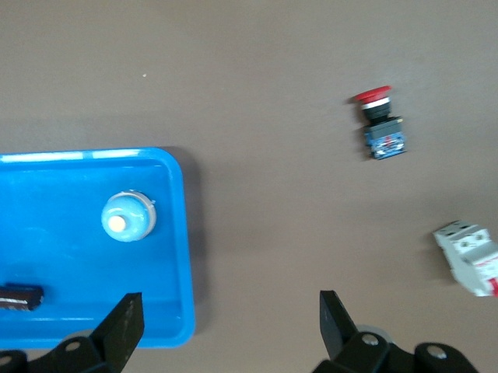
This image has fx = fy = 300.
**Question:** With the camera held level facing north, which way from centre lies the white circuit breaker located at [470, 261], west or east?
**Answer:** East

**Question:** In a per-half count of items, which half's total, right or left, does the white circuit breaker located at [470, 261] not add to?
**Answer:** Left

